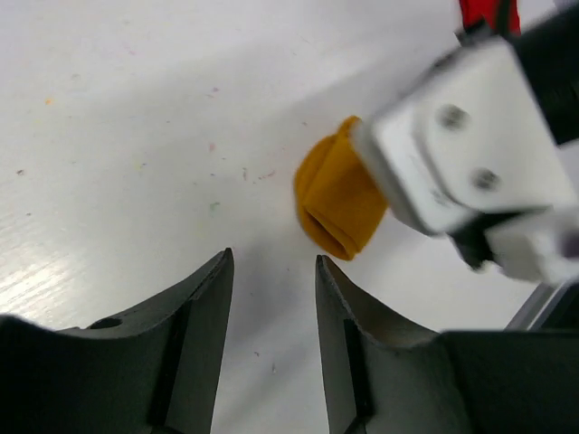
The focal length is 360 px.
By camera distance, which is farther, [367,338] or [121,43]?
[121,43]

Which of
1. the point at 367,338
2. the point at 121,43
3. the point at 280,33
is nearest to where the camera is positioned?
the point at 367,338

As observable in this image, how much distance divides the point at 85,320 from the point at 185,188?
0.091 metres

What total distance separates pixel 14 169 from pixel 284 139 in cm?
16.0

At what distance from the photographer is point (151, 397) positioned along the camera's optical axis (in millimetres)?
65

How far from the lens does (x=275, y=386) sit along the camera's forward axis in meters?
0.216

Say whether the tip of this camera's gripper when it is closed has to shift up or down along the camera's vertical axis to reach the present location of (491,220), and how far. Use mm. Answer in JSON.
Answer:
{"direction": "up", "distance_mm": 17}

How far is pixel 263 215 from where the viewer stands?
0.235 meters

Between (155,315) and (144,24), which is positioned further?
(144,24)

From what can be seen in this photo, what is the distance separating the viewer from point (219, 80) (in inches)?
9.47

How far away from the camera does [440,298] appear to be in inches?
11.01

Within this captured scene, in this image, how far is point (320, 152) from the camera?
0.816 feet

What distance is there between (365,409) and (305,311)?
0.561 feet

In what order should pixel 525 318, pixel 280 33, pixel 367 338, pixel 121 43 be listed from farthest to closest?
pixel 525 318
pixel 280 33
pixel 121 43
pixel 367 338

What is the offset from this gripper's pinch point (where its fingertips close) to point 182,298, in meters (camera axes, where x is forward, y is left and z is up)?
(-0.056, 0.022, -0.003)

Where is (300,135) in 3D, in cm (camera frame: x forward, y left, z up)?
(25.8, -0.9, 6.1)

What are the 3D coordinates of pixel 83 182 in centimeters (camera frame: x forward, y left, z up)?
(19.6, 11.4, 2.1)

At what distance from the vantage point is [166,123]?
0.725 ft

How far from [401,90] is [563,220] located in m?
0.241

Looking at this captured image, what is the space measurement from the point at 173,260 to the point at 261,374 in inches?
3.42

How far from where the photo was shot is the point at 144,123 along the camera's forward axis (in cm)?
21.5

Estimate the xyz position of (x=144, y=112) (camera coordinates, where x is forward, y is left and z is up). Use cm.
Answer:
(21.7, 8.9, 6.6)

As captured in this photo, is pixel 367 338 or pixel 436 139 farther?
pixel 436 139

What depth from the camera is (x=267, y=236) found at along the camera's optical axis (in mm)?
233

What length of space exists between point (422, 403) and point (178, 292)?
0.074m

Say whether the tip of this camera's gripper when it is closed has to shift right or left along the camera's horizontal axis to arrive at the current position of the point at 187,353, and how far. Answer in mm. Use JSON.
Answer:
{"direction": "left", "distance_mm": 18}

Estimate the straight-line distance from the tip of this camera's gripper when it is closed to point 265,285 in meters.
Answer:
0.081
